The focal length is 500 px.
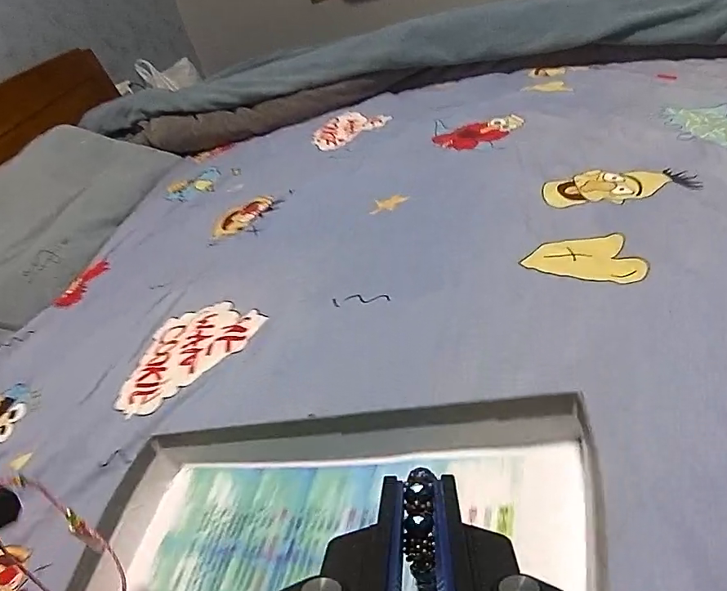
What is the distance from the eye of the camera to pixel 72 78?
1.440 meters

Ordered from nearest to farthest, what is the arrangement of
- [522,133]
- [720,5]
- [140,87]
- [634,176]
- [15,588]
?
[15,588]
[634,176]
[522,133]
[720,5]
[140,87]

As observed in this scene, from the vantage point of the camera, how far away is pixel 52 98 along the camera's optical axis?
136.0 centimetres

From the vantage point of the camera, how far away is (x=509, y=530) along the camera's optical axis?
206 millimetres

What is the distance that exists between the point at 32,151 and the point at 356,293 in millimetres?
1114

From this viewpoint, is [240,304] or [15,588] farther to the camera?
[240,304]

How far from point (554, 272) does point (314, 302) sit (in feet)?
0.681

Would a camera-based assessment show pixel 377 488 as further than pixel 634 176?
No

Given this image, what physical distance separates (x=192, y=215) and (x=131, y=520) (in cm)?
60.8

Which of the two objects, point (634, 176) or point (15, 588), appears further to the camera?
point (634, 176)

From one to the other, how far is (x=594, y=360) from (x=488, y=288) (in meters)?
0.115

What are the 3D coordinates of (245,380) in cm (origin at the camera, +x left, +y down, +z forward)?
(9.5, 6.6, 39.2)

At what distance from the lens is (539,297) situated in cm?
34.2

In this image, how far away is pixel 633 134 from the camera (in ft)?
1.731

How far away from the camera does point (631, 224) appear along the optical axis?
379 mm

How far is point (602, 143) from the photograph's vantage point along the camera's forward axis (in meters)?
0.533

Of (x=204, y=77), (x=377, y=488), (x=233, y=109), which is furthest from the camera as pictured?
(x=204, y=77)

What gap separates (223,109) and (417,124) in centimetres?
59.4

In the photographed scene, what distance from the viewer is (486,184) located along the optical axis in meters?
0.533

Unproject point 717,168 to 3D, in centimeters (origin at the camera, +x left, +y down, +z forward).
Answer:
(-35.1, -14.4, 40.8)

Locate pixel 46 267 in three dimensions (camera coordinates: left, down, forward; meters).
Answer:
(0.576, -0.071, 0.783)

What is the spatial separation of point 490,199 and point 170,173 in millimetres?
879

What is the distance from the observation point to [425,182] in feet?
1.948
